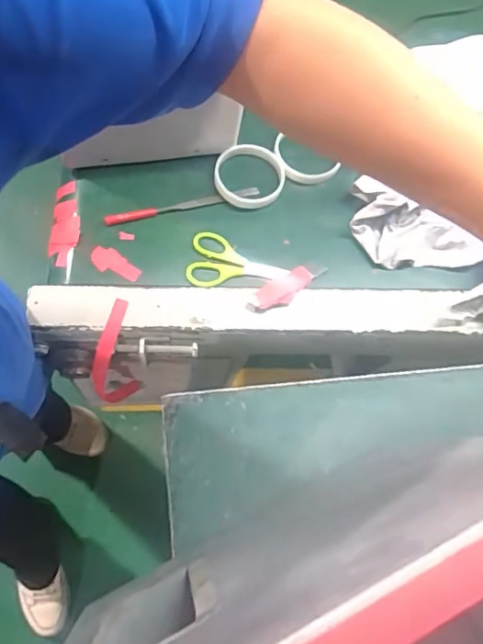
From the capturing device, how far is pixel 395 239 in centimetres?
60.9

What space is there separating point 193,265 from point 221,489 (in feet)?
0.72

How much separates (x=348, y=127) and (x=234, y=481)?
0.38 meters

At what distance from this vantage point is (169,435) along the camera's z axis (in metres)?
0.54

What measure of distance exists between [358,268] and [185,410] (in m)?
0.24

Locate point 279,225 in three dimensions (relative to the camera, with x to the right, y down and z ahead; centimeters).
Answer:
(4.4, -11.4, 60.7)

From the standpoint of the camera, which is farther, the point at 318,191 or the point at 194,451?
the point at 318,191

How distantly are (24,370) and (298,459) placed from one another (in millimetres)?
272

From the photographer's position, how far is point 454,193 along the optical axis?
0.751 feet

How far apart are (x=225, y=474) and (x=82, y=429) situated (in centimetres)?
74.9

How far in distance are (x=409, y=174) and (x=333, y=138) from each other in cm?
4.1

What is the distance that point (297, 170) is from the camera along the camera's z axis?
0.63 m

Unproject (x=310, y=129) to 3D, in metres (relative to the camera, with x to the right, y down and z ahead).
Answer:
(0.036, -0.098, 0.257)

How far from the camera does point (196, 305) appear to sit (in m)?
0.56

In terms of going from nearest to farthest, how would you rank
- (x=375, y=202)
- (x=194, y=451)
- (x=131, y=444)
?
(x=194, y=451) < (x=375, y=202) < (x=131, y=444)

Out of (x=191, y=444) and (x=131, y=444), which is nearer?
(x=191, y=444)

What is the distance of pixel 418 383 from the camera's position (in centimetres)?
58.3

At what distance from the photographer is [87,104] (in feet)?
0.79

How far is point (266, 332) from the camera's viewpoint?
1.859 feet

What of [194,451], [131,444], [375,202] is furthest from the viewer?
[131,444]

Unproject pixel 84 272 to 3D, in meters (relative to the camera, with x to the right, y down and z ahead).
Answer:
(-0.175, -0.055, 0.565)

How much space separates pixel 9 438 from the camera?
1.557 ft
